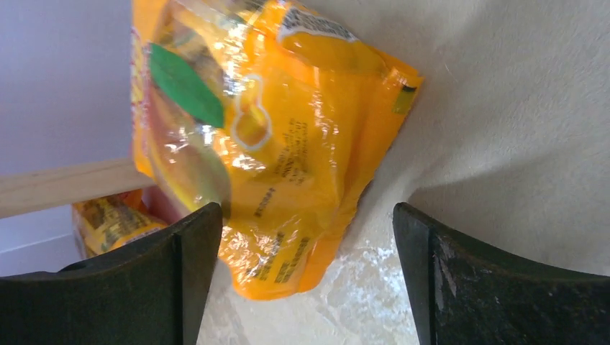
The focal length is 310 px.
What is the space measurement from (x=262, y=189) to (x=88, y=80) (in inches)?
11.90

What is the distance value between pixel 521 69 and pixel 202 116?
131 millimetres

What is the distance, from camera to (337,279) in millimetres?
201

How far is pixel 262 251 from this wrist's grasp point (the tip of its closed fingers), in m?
0.029

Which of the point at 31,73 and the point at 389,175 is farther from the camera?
the point at 31,73

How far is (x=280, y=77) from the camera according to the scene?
120 mm

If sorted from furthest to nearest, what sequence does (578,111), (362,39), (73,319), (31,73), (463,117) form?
(31,73) > (362,39) > (463,117) > (578,111) > (73,319)

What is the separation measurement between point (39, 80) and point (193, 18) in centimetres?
26.8

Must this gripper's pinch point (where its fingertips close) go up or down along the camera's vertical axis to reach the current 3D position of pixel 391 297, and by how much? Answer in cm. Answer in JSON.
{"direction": "down", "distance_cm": 5.1}

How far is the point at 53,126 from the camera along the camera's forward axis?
0.353 m

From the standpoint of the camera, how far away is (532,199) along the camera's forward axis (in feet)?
0.382

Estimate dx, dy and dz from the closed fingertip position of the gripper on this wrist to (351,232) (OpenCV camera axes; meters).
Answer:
(0.025, 0.017, 0.034)

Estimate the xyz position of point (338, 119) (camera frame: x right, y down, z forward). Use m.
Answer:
(0.010, -0.021, 0.116)

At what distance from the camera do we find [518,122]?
115mm

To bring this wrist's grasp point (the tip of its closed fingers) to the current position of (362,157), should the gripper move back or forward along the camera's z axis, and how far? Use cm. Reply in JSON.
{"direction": "back", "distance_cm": 1.8}

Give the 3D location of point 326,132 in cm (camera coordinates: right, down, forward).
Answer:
(0.6, -1.7, 12.0)

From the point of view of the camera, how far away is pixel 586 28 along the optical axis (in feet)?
0.318

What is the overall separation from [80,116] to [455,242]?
1.381 feet

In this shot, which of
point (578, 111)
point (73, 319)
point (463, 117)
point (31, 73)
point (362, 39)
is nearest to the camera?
point (73, 319)

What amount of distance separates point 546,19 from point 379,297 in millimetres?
149

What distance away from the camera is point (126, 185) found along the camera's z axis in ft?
0.874

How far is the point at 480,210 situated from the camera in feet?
0.429

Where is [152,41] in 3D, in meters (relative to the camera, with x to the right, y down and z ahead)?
(-0.077, -0.067, 0.151)

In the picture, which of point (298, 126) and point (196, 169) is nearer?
point (298, 126)

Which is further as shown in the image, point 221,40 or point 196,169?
point 196,169

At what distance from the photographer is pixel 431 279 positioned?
10.4 centimetres

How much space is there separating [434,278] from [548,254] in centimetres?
5.2
